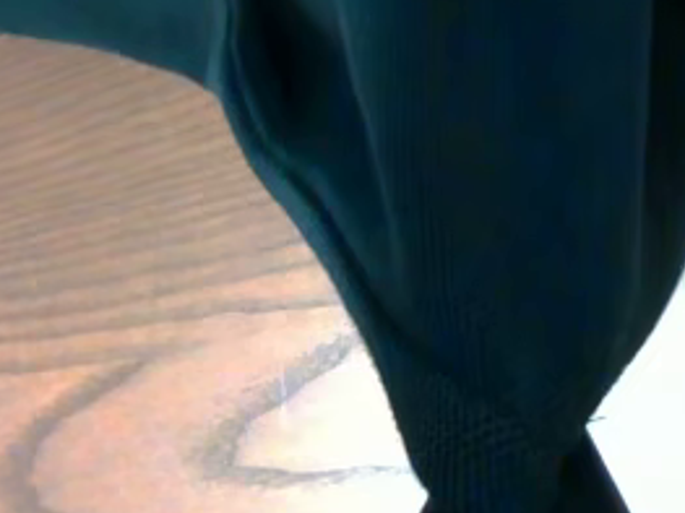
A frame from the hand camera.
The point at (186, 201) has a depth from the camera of 319 mm.
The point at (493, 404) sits 92 mm from the camera.
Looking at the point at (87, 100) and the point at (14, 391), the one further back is the point at (14, 391).
